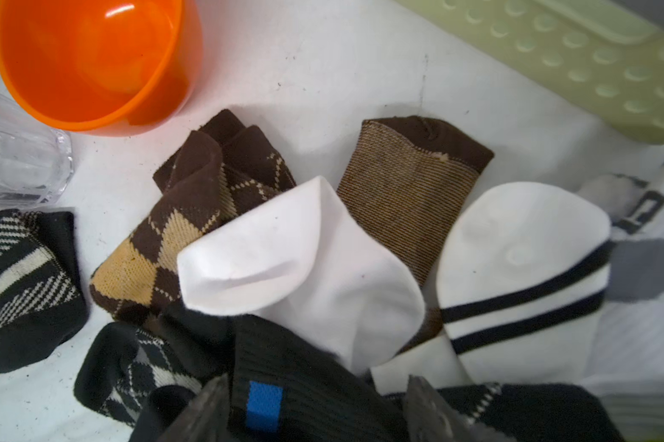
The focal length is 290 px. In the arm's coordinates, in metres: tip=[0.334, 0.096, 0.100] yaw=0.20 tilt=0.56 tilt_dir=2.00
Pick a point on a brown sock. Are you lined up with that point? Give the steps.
Brown sock: at (209, 189)
Going straight down, the gripper lands at: (325, 368)
Offset right in the picture ≈ -0.058 m
Offset up in the picture ≈ 0.074 m
Picture right, in the arm's axes = (cos(yaw), sin(yaw)) = (cos(0.20), sin(0.20)) = (0.980, 0.199)
Picture up, in the arm's axes = (-sin(yaw), cos(yaw)) = (-0.199, 0.980)
Move = offset right × picture right + offset up × picture up = -0.058 × (0.980, 0.199) + 0.074 × (-0.199, 0.980) = (-0.072, 0.061) m
Target = tip + move = (0.334, 0.096) + (-0.072, 0.061) = (0.262, 0.157) m
Length of the move = √((-0.072)² + 0.061²) = 0.094 m
Lined up (within 0.02 m)? 0.094 ≥ 0.02, so no
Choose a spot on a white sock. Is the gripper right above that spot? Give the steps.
White sock: at (291, 265)
Going straight down, the gripper lands at: (325, 368)
Offset right in the picture ≈ -0.016 m
Offset up in the picture ≈ 0.040 m
Picture right, in the arm's axes = (cos(yaw), sin(yaw)) = (cos(0.20), sin(0.20)) = (0.980, 0.199)
Picture up, in the arm's axes = (-sin(yaw), cos(yaw)) = (-0.199, 0.980)
Move = offset right × picture right + offset up × picture up = -0.016 × (0.980, 0.199) + 0.040 × (-0.199, 0.980) = (-0.024, 0.036) m
Target = tip + move = (0.334, 0.096) + (-0.024, 0.036) = (0.310, 0.132) m
Length of the move = √((-0.024)² + 0.036²) = 0.043 m
Lined up (within 0.02 m)? 0.043 ≥ 0.02, so no
